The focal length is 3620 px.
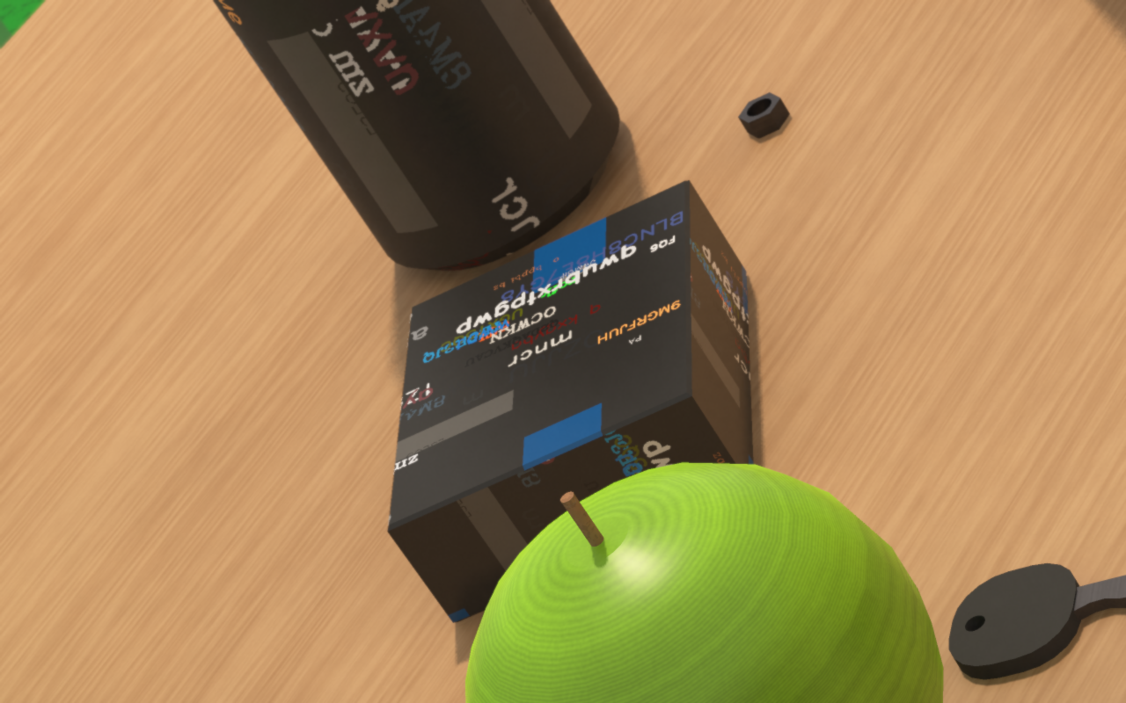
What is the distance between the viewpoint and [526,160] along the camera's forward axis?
33.10 inches

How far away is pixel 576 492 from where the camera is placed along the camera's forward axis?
0.724 m

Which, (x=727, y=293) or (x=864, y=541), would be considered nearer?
(x=864, y=541)

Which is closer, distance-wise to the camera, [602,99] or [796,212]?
[796,212]

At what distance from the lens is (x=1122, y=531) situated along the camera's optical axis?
65.3 cm

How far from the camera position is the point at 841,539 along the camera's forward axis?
59.4 centimetres

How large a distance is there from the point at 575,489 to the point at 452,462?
29 mm

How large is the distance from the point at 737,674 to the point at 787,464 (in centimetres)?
15.6

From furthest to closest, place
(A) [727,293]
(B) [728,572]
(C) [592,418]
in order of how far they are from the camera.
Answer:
(A) [727,293] > (C) [592,418] > (B) [728,572]

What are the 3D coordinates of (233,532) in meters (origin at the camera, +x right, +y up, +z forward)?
(-0.075, -0.041, 0.822)

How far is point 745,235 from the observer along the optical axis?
0.806m

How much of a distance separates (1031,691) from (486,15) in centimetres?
26.0

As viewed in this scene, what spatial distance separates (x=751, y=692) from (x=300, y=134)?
0.426 metres

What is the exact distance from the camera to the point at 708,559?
0.583m

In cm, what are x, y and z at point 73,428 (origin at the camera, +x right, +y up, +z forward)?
(-12.2, -1.9, 90.5)

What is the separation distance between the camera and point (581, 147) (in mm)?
849

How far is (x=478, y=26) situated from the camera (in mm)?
827

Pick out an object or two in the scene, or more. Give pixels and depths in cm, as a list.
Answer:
- nut [764,115]: 83.4 cm
- box [566,387]: 73.6 cm
